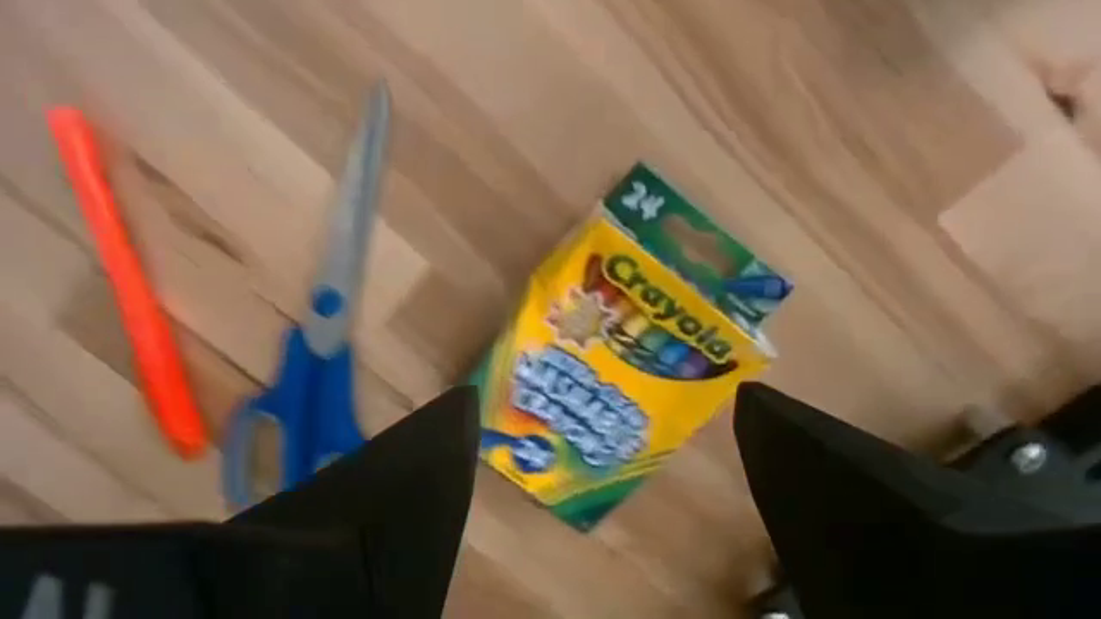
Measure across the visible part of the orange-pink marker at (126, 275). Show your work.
Physical span ≈ 14.3 cm
Endpoints: (66, 107), (192, 457)
Span in pixels = √((192 - 66)² + (457 - 107)²) = 372 px
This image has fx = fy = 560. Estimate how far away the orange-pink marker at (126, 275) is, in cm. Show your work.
Depth = focal length × physical span / span in pixels = 560 × 14.3 / 372 = 21.5 cm
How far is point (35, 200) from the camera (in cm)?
21.0
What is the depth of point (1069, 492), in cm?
18.0
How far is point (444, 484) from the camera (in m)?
0.081
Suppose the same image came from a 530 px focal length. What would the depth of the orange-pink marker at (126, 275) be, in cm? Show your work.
Depth = focal length × physical span / span in pixels = 530 × 14.3 / 372 = 20.4 cm
